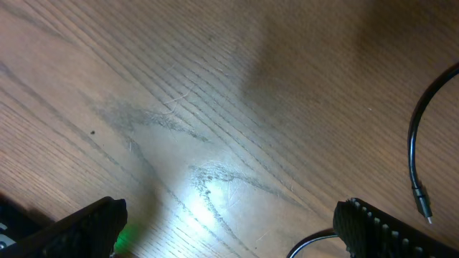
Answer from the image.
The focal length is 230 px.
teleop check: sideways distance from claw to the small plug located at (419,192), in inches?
6.1 inches right

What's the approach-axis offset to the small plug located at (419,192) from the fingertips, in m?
0.076 meters

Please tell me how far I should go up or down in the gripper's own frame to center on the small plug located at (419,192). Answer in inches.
2.2 inches down

